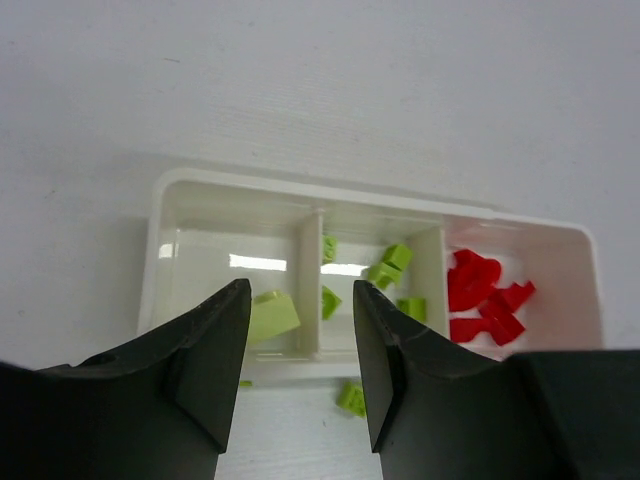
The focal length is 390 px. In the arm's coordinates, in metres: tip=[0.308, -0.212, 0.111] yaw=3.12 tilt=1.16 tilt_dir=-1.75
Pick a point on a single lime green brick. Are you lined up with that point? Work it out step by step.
Single lime green brick: pixel (273, 315)
Going straight down, the gripper lands at: (268, 305)
Offset right in the image ~ 0.003 m
Offset up in the image ~ -0.005 m
Image right, in the arm's axes = (cos(yaw), sin(yaw)) = (cos(3.12), sin(3.12)) = (-1.000, 0.022)
Image up, in the arm's axes = (-sin(yaw), cos(yaw)) = (-0.022, -1.000)
Move = offset right * image right + offset up * image up = 0.003 * (-1.000, 0.022) + (-0.005) * (-0.022, -1.000) = (-0.003, 0.005) m
New position = tip + move = (0.308, -0.212) + (-0.003, 0.005) = (0.305, -0.207) m
Distance to move = sqrt((-0.003)**2 + 0.005**2) = 0.006 m
Lined up (within 0.02 m)? 0.006 < 0.02, so yes
